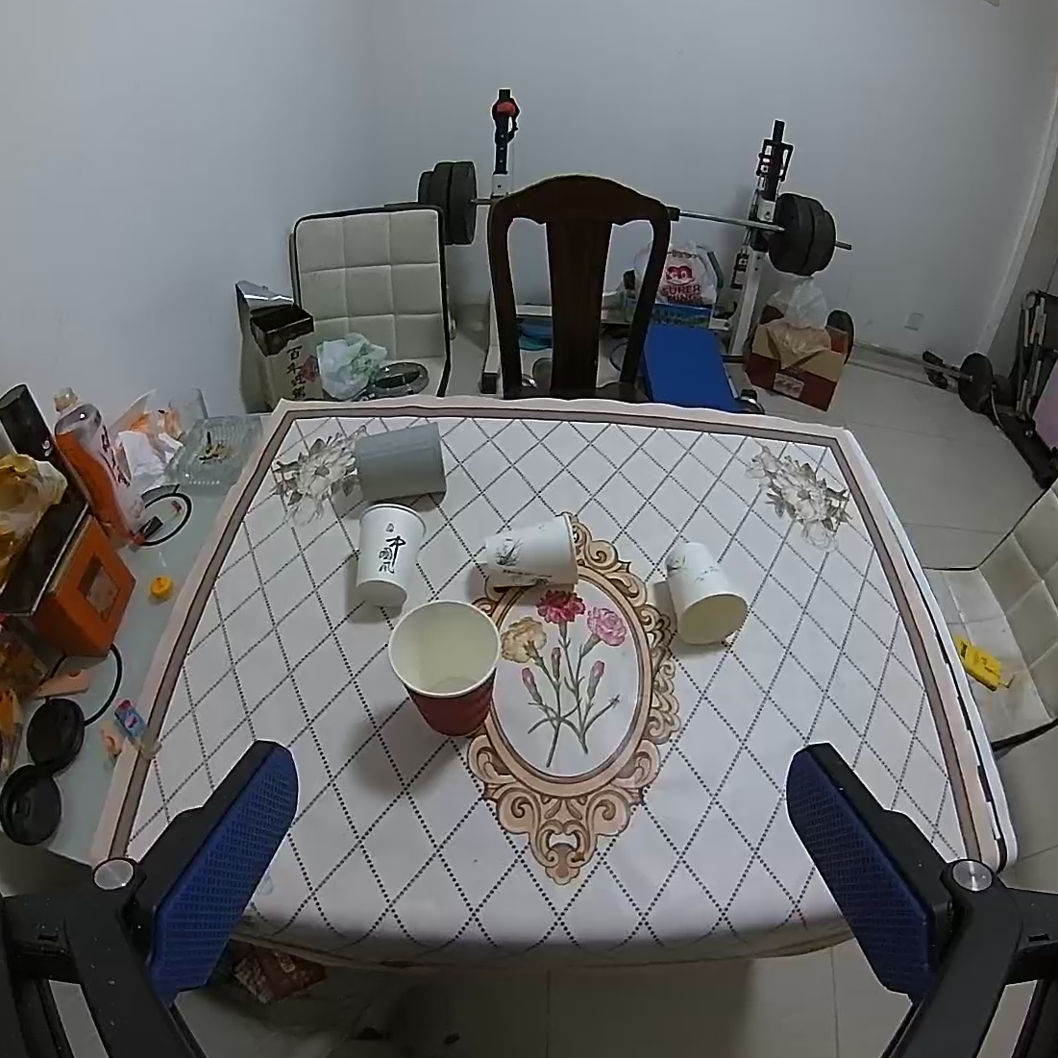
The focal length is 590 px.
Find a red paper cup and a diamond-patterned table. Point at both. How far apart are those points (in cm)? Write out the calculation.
Red paper cup: pixel (448, 676), depth: about 47.3 cm
Diamond-patterned table: pixel (737, 790), depth: about 49.6 cm
Difference across the image: about 27.9 cm
Depth difference = 49.6 - 47.3 = 2.3 cm
Distance = sqrt(difference across the image^2 + depth difference^2) = sqrt(27.9^2 + 2.3^2) = 28.0 cm
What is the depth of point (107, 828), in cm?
43.0
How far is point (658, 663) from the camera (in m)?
0.58
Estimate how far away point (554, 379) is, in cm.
146.0
